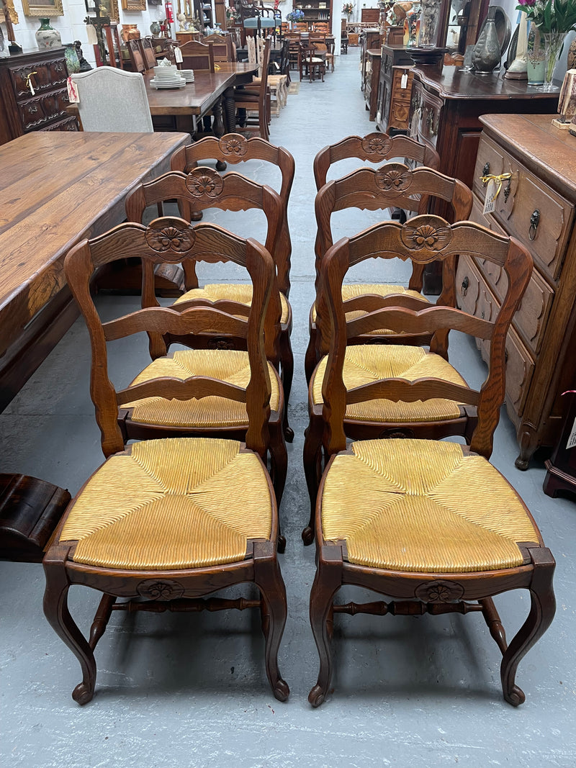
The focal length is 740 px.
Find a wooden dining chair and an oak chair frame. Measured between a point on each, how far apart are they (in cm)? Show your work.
Wooden dining chair: pixel (423, 484), depth ≈ 170.2 cm
Oak chair frame: pixel (488, 408), depth ≈ 177.6 cm
Gap across the image ≈ 24.2 cm
Depth gap = 177.6 − 170.2 = 7.4 cm
Straight-line distance = √(gap across the image² + depth gap²) = √(24.2² + 7.4²) = 25.3 cm
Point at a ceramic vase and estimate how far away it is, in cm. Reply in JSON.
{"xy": [487, 49], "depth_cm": 355.0}
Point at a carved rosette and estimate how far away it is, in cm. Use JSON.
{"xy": [426, 233], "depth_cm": 167.0}
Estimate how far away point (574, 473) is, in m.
2.227
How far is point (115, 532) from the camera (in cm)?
157.5
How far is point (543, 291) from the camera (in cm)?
217.6
